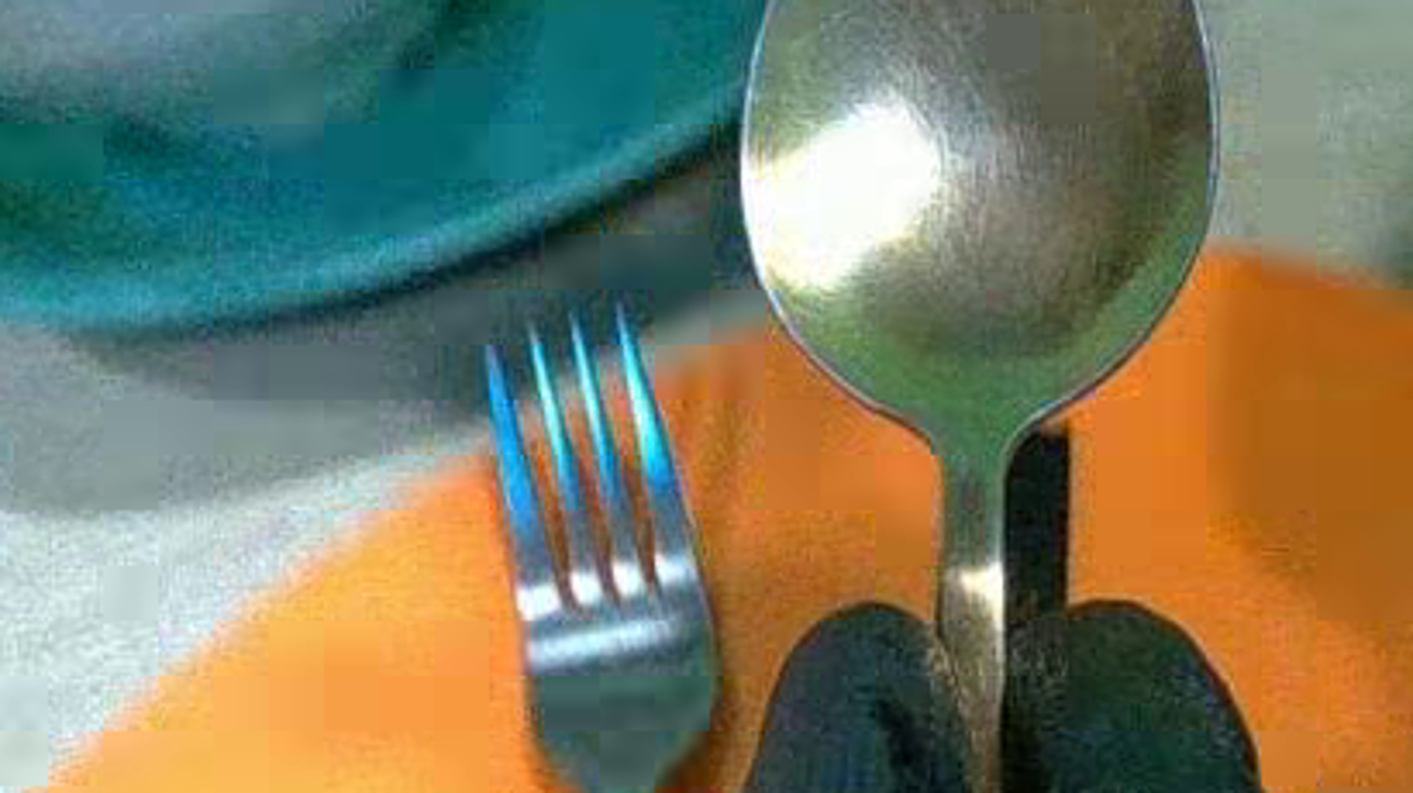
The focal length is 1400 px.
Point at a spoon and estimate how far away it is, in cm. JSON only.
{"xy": [973, 122], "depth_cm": 12.1}
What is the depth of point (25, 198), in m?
0.235
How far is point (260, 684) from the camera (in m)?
0.179
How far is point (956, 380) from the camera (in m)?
0.119
